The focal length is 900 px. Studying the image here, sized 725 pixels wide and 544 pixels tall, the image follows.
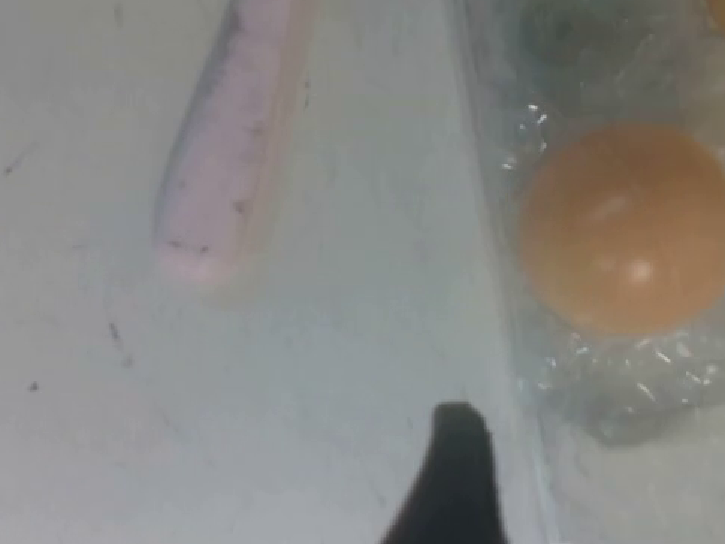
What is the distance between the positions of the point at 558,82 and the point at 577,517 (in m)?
0.108

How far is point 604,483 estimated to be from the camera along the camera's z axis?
22.5 cm

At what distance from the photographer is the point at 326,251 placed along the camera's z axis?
0.224 meters

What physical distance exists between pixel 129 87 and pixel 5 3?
1.42 inches

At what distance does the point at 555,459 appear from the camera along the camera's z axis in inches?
8.89

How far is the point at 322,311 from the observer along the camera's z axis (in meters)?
0.225

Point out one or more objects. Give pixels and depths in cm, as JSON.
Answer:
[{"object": "box", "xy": [631, 360], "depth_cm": 21.8}]

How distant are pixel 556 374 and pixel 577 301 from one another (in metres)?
0.043

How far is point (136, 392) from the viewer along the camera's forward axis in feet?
0.748

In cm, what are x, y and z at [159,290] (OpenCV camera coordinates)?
(-5.1, 0.5, 22.6)

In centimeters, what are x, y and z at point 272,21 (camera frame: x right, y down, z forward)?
(-2.1, -6.0, 21.8)

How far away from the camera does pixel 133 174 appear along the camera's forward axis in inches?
8.85

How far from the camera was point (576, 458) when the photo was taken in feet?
0.738

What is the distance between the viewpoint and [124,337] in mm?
227

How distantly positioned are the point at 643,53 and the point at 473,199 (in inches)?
2.01
